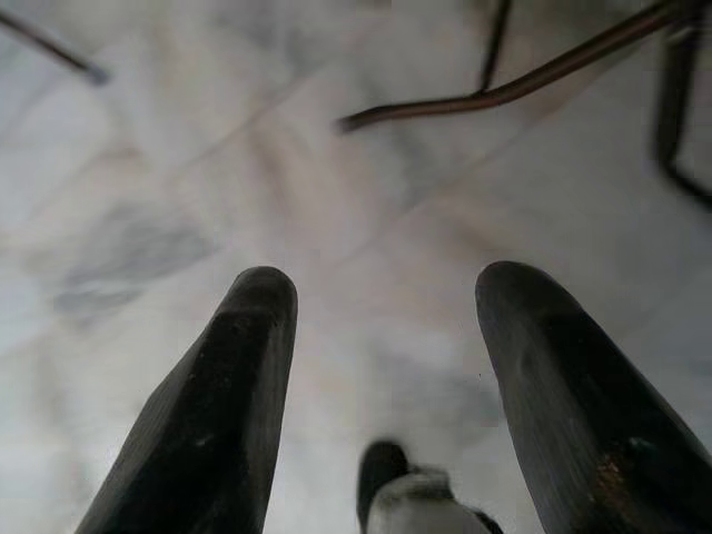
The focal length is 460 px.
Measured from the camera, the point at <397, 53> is 0.77 meters away.
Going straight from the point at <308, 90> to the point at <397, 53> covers 0.16 meters.
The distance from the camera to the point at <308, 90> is 0.75 meters.
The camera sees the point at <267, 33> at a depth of 0.77 meters.
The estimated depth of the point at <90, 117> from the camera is 0.76 meters.
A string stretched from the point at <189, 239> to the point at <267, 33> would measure 0.38 meters.
